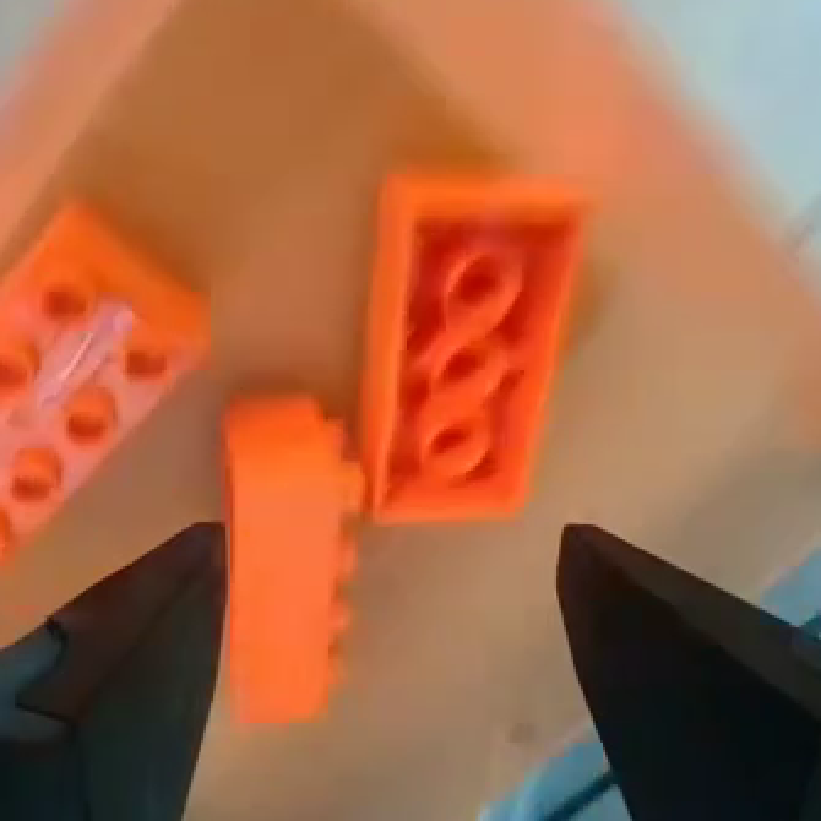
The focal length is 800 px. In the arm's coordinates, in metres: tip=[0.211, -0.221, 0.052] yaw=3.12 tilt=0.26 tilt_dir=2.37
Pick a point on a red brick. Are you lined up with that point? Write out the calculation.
Red brick: at (287, 589)
Spot straight below the gripper: (319, 355)
Offset right in the image ≈ -0.012 m
Offset up in the image ≈ -0.033 m
Image right, in the arm's axes = (cos(yaw), sin(yaw)) = (cos(3.12), sin(3.12)) = (-1.000, 0.022)
Image up, in the arm's axes = (-sin(yaw), cos(yaw)) = (-0.022, -1.000)
Move = offset right · image right + offset up · image up = -0.012 · (-1.000, 0.022) + (-0.033) · (-0.022, -1.000) = (0.013, 0.033) m
Target = tip + move = (0.211, -0.221) + (0.013, 0.033) = (0.224, -0.188) m
Length of the move = √(0.013² + 0.033²) = 0.035 m
Lined up (within 0.02 m)? 0.035 ≥ 0.02, so no
